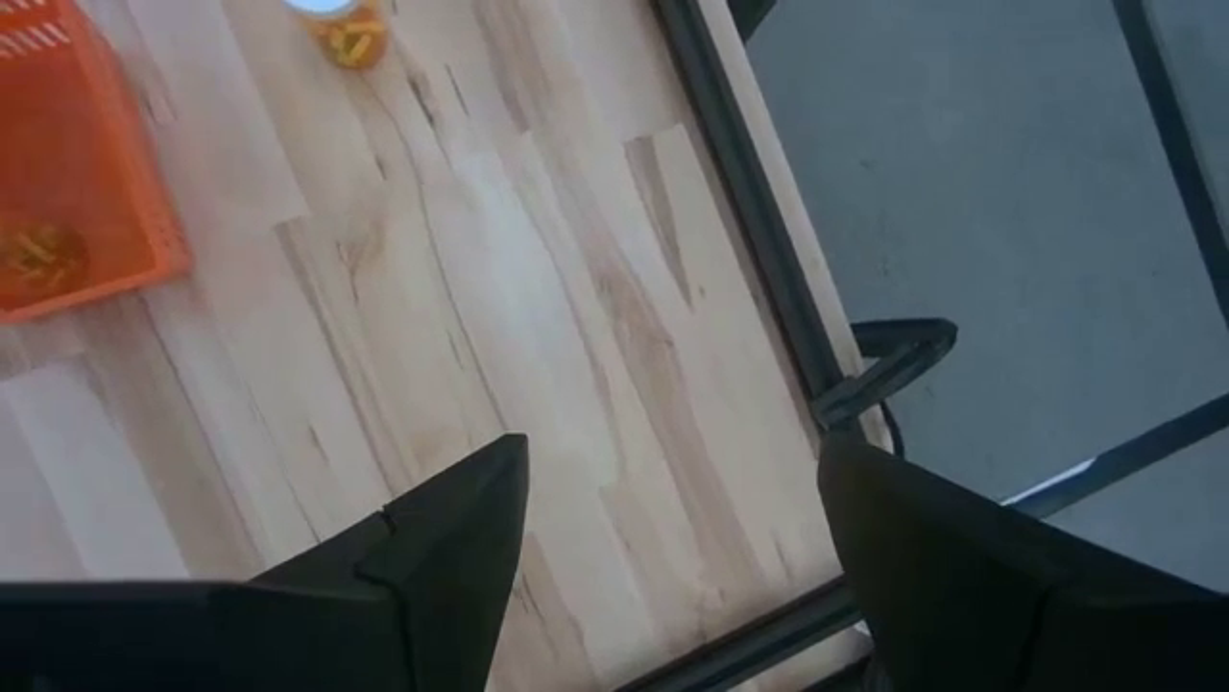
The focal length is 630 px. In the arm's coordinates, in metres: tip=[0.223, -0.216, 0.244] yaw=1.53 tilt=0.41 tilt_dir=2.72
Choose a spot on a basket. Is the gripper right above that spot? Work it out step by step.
Basket: pixel (91, 241)
Going straight down, the gripper lands at: (564, 391)
Offset right in the image ≈ -0.249 m
Offset up in the image ≈ 0.080 m
Image right, in the arm's axes = (cos(yaw), sin(yaw)) = (cos(1.53), sin(1.53)) = (0.041, 0.999)
Image up, in the arm's axes = (-sin(yaw), cos(yaw)) = (-0.999, 0.041)
Move = offset right · image right + offset up · image up = -0.249 · (0.041, 0.999) + 0.080 · (-0.999, 0.041) = (-0.090, -0.245) m
Goal = tip + move = (0.223, -0.216) + (-0.090, -0.245) = (0.133, -0.461) m
Length of the move = √((-0.090)² + (-0.245)²) = 0.261 m
Lined up (within 0.02 m)? 0.261 ≥ 0.02, so no
